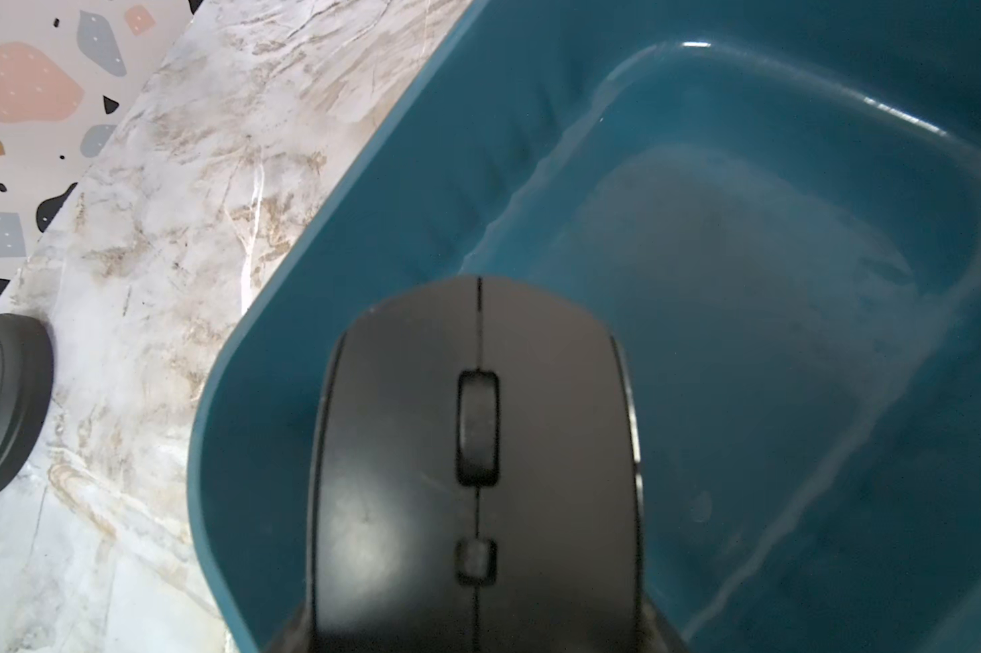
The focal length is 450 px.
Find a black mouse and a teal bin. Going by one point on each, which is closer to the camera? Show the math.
Black mouse: at (474, 552), depth ≈ 6.4 cm
Teal bin: at (800, 159), depth ≈ 14.9 cm
Depths: 6.4 < 14.9
Closer to the camera: black mouse
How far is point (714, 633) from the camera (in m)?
0.130
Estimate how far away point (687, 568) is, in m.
0.137
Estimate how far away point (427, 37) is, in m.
0.229
